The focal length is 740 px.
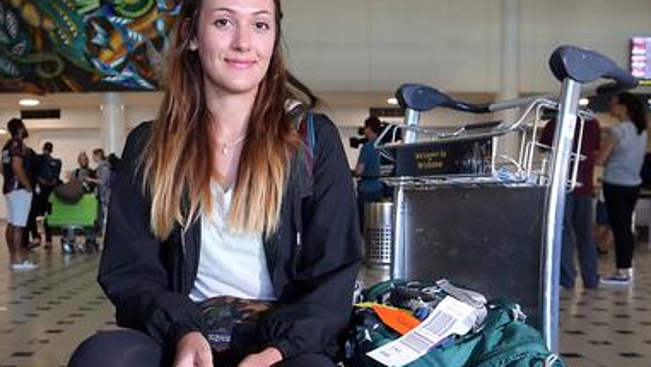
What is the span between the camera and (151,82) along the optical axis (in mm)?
13714

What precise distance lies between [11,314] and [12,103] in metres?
12.4

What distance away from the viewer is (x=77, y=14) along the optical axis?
13.4 m

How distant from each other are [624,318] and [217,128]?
467cm

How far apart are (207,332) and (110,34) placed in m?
13.1

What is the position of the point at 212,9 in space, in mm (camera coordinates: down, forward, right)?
(-348, 1474, -226)

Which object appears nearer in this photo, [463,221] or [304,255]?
[304,255]

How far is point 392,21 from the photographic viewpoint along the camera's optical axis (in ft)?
48.4

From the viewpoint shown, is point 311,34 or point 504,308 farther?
point 311,34

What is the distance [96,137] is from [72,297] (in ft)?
39.7

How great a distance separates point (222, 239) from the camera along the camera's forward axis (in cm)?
149

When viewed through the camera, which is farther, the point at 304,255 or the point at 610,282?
the point at 610,282

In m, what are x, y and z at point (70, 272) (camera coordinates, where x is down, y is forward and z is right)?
(0.96, 7.73, -2.74)

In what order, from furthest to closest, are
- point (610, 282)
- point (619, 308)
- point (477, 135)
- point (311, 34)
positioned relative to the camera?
point (311, 34) → point (610, 282) → point (619, 308) → point (477, 135)

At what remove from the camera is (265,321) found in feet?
4.41

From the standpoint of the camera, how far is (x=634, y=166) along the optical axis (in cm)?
727

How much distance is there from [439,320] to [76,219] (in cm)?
918

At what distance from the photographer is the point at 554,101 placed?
182 cm

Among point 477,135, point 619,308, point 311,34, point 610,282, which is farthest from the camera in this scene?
point 311,34

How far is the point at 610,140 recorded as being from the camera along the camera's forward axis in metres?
7.09

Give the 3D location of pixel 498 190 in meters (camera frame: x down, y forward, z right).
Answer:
(0.02, 1.90, 0.42)

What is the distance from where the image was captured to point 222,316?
142 centimetres

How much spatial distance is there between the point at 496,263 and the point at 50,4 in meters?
13.2
